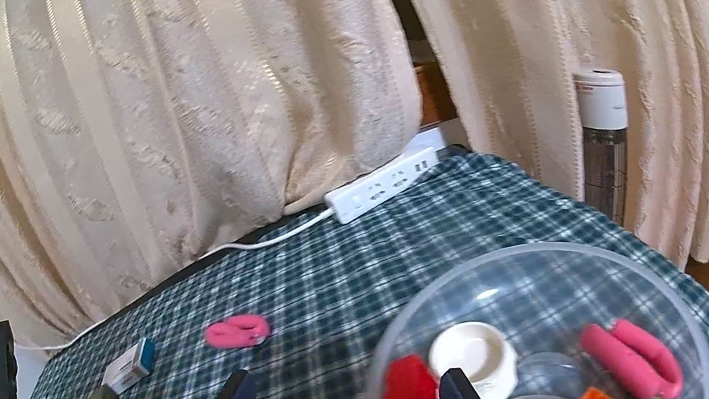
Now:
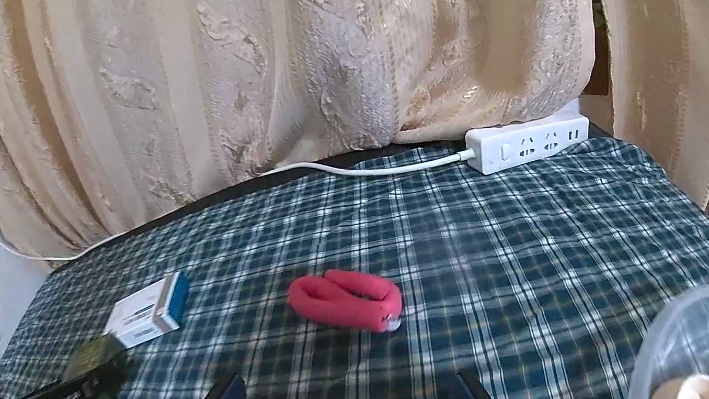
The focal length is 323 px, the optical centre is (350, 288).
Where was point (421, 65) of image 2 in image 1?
[287, 152]
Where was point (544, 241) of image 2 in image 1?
[370, 263]
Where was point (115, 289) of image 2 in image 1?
[105, 360]
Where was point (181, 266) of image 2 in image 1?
[148, 335]
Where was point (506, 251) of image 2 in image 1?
[341, 278]
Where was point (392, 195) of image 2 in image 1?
[279, 257]
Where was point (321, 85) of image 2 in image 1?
[218, 188]
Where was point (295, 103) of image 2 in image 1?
[206, 203]
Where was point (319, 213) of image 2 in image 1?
[233, 281]
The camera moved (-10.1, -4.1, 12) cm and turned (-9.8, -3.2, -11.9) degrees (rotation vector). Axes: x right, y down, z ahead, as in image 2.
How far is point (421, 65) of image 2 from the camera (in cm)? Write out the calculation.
In image 1: (287, 152)
Lens distortion: too large to triangulate
Estimated depth ≈ 30.1 cm
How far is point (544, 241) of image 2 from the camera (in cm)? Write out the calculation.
In image 1: (370, 263)
Lens distortion: too large to triangulate
Estimated depth ≈ 22.0 cm
